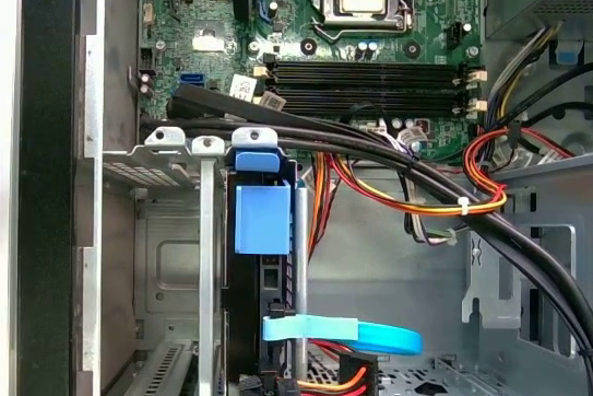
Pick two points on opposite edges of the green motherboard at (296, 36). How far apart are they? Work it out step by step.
Physical size: about 24.6 cm
Endpoints: (140, 36), (479, 36)
Size in the image = 479 - 140 = 339 px
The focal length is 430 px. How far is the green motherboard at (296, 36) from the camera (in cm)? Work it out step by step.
Depth = focal length * physical size / size in the image = 430 * 24.6 / 339 = 31.2 cm
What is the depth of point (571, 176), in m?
0.226
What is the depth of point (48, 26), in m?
0.148
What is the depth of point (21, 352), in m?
0.147
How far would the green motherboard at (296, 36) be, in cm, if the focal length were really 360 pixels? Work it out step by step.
Depth = focal length * physical size / size in the image = 360 * 24.6 / 339 = 26.1 cm
